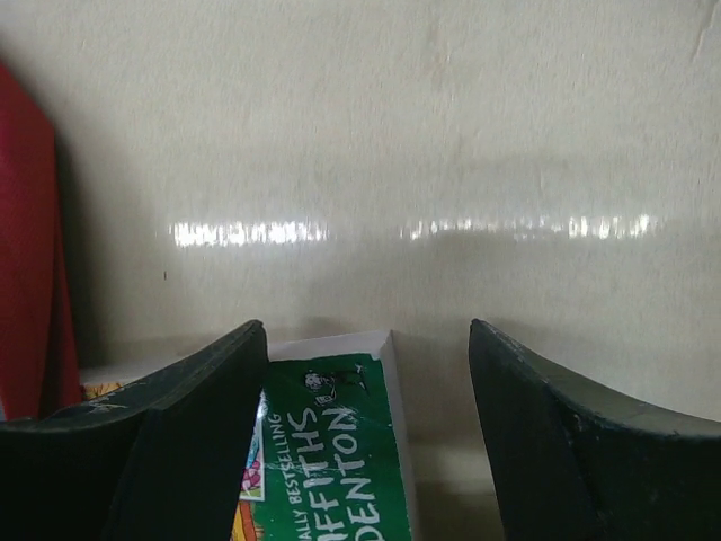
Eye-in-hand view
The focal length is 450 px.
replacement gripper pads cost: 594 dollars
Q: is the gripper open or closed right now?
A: open
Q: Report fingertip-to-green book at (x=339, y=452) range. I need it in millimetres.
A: Approx. 40 mm
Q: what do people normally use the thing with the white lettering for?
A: it looks like a book, so it's for reading.
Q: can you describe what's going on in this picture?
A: a pale, slightly shiny surface fills most of the view, with two dark gripper fingers poking in from the bottom. a mostly green item with white hand-drawn style lettering sits at the lower left, partly hidden by one finger. something red runs along the left edge.
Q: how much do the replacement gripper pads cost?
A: they cost 594 dollars.
